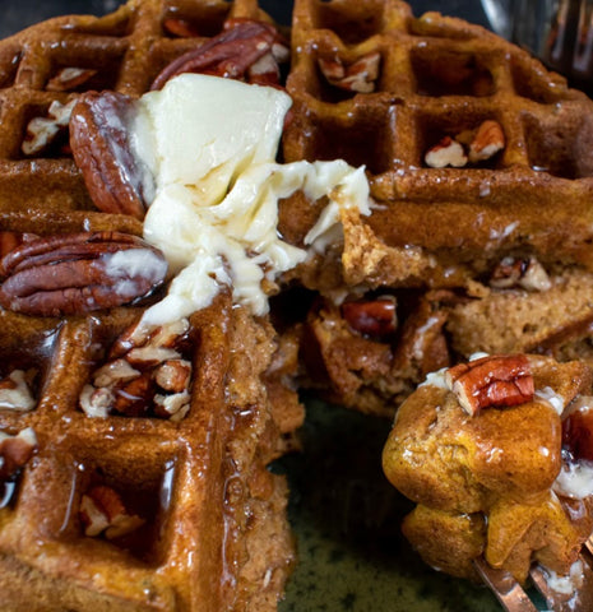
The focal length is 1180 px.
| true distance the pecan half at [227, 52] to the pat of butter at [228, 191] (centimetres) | 3.4 |
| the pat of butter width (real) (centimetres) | 4.2 |
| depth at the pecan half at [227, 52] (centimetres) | 24.6 |
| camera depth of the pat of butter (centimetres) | 23.0 |
